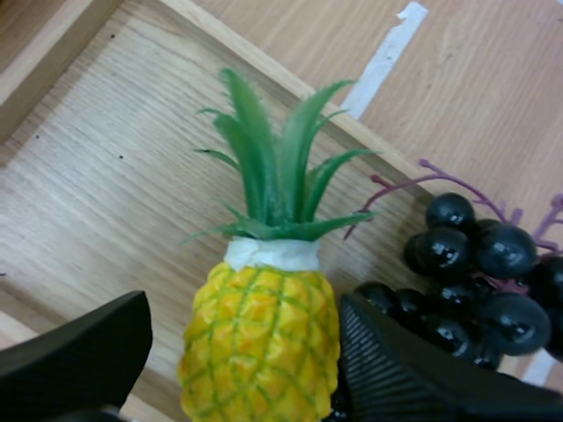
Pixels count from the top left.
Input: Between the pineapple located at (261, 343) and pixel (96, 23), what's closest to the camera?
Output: The pineapple located at (261, 343)
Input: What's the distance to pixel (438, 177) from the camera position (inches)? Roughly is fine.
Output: 6 inches
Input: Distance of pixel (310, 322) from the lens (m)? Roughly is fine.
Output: 0.11 meters
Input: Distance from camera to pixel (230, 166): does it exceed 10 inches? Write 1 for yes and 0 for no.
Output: 0
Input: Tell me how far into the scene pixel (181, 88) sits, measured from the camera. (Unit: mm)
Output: 165 millimeters
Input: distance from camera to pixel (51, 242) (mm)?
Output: 153 millimeters
